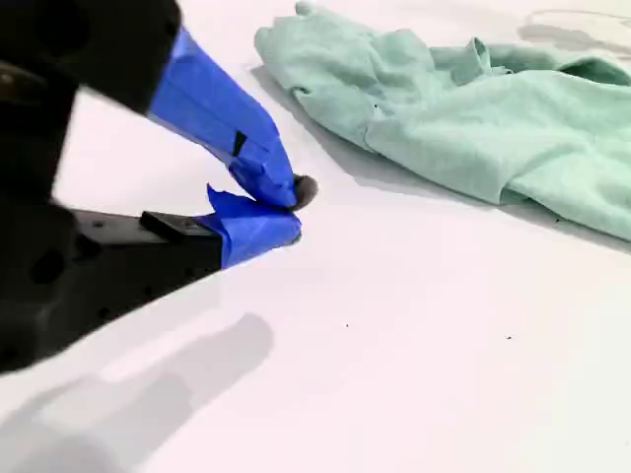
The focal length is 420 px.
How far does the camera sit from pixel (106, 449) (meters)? 0.121m
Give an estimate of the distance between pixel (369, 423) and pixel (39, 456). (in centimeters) 9.1cm
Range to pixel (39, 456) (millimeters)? 118mm
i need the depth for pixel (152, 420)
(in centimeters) 12.7cm
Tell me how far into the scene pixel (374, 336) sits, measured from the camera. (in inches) 6.0in
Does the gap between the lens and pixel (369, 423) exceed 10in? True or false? false
